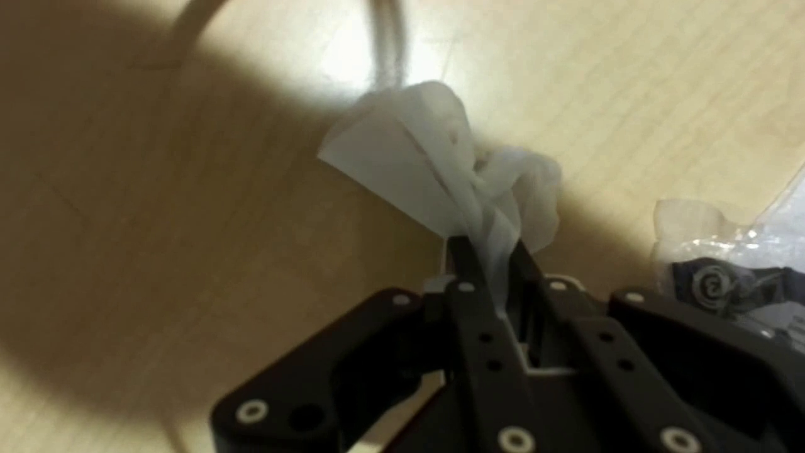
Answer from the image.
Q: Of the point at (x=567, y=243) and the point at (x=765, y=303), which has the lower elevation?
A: It's the point at (x=567, y=243).
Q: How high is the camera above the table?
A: The camera is at 175 mm.
